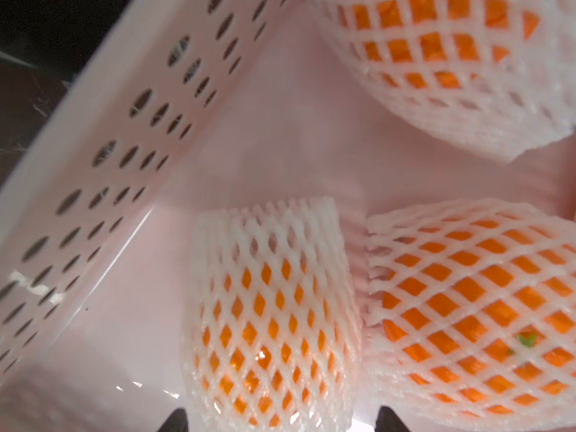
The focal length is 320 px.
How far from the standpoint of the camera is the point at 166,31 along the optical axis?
68mm

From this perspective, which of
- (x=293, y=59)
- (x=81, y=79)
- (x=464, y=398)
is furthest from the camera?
(x=293, y=59)

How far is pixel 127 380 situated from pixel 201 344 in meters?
0.08

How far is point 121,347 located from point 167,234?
5.8 cm

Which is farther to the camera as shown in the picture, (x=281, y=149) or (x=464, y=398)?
(x=281, y=149)

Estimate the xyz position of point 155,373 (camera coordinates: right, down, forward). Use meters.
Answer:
(-0.067, 0.074, 0.153)

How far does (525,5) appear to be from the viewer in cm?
8.3

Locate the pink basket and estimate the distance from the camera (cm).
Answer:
(102, 192), 9.3 cm

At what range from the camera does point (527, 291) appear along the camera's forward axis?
3.88 inches

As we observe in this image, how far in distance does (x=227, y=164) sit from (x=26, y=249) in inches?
3.30

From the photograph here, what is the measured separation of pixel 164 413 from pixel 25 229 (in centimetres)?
12.8

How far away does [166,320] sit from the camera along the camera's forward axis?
5.94 inches

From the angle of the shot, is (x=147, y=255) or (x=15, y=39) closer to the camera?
(x=15, y=39)

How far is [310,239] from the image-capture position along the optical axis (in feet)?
0.35

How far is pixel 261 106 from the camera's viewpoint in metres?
0.14

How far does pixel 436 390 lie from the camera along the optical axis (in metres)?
0.11

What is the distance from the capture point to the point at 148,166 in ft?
0.37

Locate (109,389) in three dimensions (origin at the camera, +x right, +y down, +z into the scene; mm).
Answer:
(-90, 82, 152)
